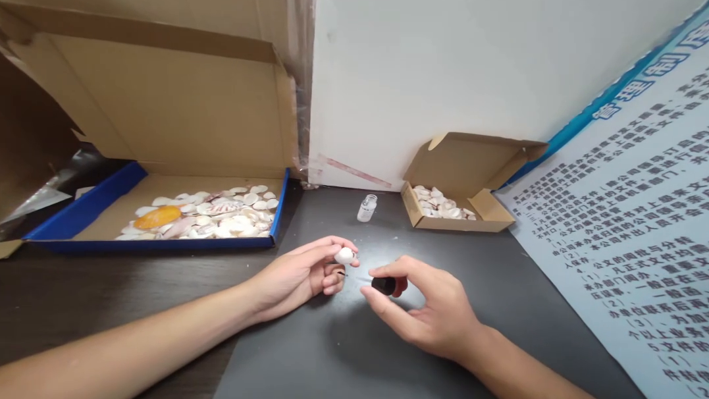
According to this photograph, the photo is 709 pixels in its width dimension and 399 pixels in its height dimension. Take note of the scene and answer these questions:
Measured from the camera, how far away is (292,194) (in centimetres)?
39.8

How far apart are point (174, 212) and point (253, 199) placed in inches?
4.27

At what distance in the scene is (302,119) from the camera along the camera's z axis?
319 mm

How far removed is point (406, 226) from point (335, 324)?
0.222m

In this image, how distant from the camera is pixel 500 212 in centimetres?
39.2

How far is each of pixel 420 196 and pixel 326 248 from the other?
24.3 cm

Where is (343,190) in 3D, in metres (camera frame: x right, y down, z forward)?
(-0.023, -0.024, 0.431)

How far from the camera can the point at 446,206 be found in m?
0.395

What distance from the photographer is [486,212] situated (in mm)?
415

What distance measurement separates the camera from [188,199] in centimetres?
33.5

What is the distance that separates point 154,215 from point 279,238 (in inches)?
6.95

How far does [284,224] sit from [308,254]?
0.447 feet

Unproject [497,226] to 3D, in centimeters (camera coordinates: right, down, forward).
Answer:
(26.0, 6.6, 37.9)

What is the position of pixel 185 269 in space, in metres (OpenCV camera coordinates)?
(-0.211, 0.116, 0.252)

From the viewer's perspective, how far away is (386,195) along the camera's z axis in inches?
17.32

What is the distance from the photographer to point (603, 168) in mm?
285

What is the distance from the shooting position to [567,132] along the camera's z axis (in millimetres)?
337

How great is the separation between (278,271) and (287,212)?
0.172m
